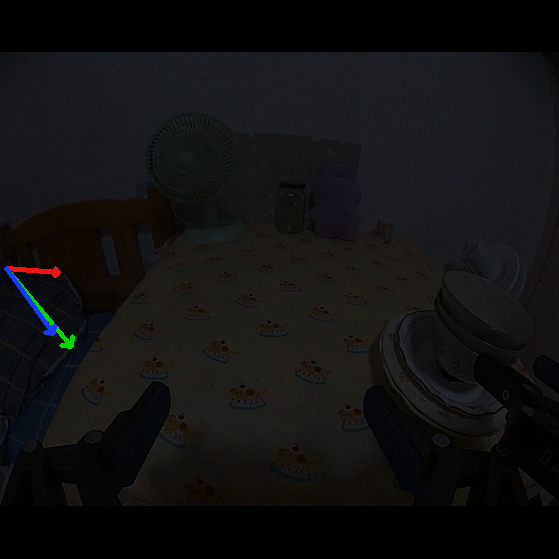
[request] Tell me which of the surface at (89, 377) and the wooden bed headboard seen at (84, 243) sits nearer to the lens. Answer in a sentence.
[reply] I'd say the surface at (89, 377).
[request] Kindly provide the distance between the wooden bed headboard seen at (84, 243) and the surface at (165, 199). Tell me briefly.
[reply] About 15.1 inches apart.
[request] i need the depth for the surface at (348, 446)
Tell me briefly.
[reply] About 7.6 inches from the camera.
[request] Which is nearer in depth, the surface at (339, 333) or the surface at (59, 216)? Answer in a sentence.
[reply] The nearer one is the surface at (339, 333).
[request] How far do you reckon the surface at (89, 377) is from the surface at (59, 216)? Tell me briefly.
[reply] Around 31.6 inches.
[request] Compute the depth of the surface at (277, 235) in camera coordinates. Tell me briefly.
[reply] Somewhere near 26.6 inches.
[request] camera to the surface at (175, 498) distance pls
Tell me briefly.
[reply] 5.3 inches or so.
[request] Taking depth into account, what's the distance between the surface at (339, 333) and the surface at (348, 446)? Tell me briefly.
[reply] roughly 6.6 inches
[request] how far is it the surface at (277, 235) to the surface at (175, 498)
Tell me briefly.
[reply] Roughly 24.4 inches.
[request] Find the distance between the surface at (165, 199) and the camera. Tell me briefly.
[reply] Maybe 26.9 inches.
